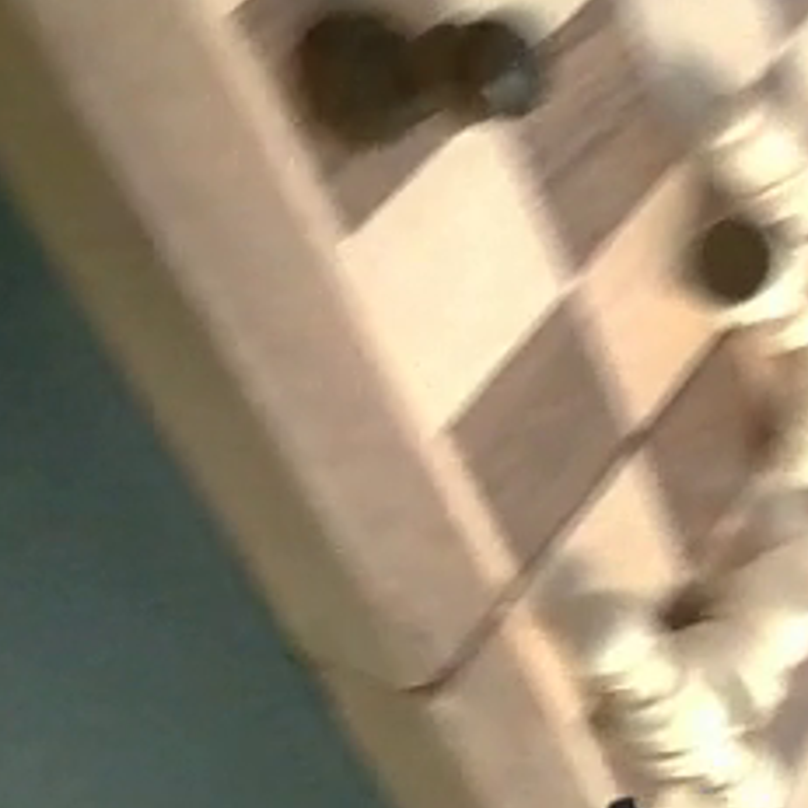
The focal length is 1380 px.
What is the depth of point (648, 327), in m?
0.20
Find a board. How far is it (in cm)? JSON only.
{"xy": [424, 358], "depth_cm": 17.1}
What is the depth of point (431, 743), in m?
0.19
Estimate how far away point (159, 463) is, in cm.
17.8
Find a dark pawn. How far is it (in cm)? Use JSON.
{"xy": [376, 78], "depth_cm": 15.1}
